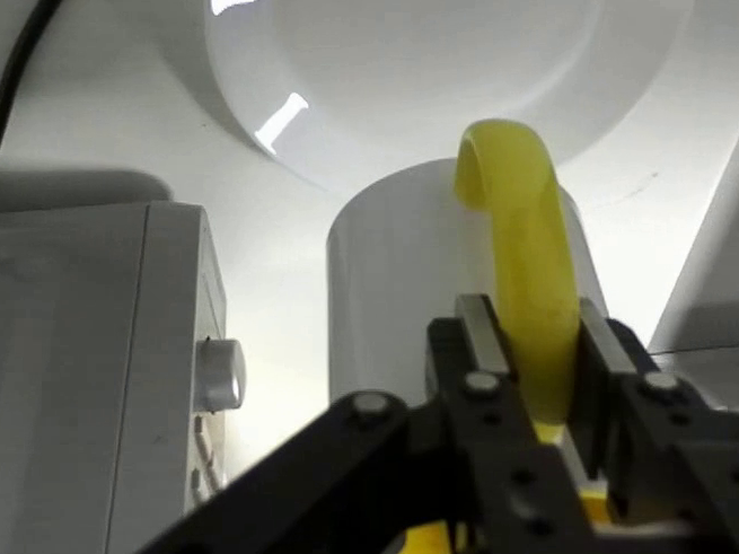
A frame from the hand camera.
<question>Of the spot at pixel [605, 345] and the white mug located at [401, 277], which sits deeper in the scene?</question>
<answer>white mug located at [401, 277]</answer>
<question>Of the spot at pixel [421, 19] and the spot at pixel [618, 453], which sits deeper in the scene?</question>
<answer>spot at pixel [421, 19]</answer>
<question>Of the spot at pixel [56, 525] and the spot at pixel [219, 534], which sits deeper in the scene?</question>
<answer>spot at pixel [56, 525]</answer>
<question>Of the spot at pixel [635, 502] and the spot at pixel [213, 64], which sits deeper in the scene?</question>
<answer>spot at pixel [213, 64]</answer>
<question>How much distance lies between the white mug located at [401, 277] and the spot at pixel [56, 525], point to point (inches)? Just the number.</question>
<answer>5.8</answer>
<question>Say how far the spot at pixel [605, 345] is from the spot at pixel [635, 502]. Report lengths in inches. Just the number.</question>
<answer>1.2</answer>
